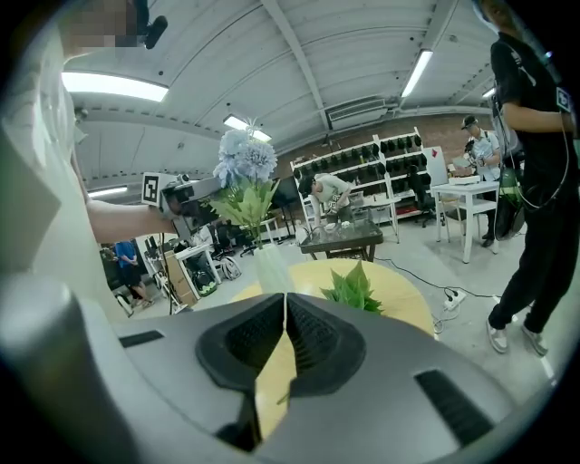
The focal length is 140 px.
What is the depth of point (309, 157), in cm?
337.0
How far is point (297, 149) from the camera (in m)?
3.625
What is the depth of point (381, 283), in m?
0.348
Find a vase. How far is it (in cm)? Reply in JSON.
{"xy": [269, 269], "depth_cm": 25.6}
